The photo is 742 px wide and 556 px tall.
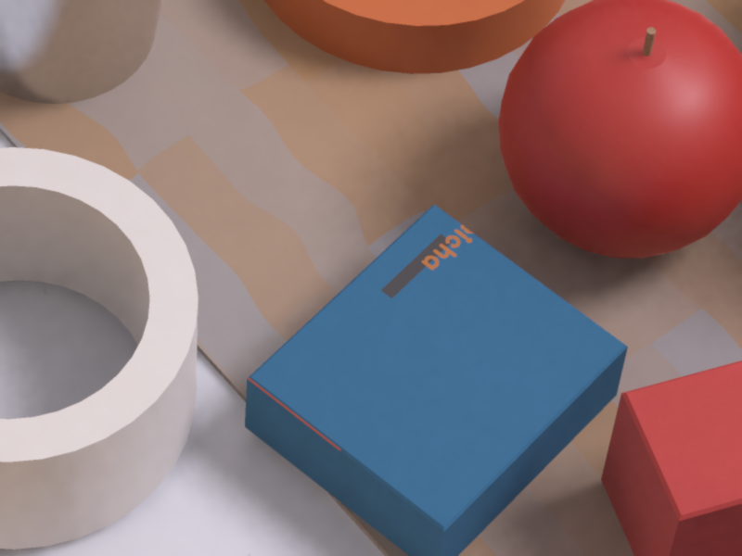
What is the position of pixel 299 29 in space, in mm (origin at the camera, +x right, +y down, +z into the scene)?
(-22, -77, 987)

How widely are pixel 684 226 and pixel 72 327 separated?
0.587 feet

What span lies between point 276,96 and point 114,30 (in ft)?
0.199

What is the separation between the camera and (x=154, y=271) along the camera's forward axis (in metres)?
0.881

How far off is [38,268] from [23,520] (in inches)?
3.50

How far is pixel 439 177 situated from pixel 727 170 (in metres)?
0.098

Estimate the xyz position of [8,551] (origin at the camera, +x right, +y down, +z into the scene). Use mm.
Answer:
(-100, 76, 887)

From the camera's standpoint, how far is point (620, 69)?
901 millimetres

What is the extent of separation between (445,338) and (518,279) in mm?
29

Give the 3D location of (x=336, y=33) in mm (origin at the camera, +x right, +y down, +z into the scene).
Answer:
(-11, -75, 977)

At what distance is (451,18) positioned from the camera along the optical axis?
0.966m

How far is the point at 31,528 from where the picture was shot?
34.51 inches

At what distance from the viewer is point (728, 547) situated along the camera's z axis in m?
0.871

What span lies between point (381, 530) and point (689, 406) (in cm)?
9.4

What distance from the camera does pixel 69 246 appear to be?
915mm

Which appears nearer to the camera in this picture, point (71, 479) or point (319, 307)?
point (71, 479)

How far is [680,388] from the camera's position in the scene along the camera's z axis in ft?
2.850

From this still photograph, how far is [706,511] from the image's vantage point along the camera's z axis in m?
0.849

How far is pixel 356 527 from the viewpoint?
89.8 cm
